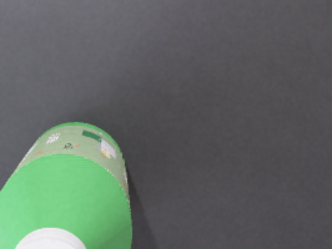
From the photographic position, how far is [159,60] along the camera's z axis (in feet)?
1.279

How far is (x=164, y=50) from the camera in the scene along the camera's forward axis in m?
0.389

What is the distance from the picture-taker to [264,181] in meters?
0.407

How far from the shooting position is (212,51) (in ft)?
1.287

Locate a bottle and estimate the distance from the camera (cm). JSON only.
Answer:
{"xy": [62, 221], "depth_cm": 24.2}
